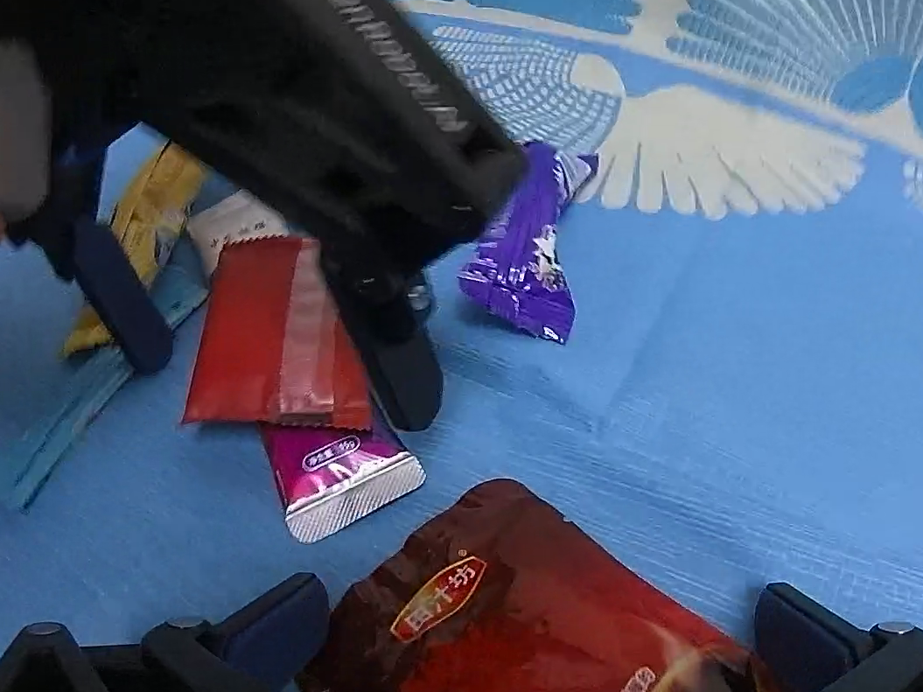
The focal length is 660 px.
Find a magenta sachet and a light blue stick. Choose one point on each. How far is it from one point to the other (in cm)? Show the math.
Magenta sachet: pixel (336, 471), depth ≈ 16.2 cm
Light blue stick: pixel (69, 423), depth ≈ 16.7 cm
Difference across the image ≈ 9.7 cm
Depth difference = 16.7 − 16.2 = 0.5 cm
Distance = √(difference across the image² + depth difference²) = √(9.7² + 0.5²) = 9.7 cm
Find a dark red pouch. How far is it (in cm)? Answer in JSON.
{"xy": [550, 651], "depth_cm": 13.4}
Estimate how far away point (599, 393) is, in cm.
18.8
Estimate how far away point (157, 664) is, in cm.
7.6
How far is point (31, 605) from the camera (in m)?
0.131
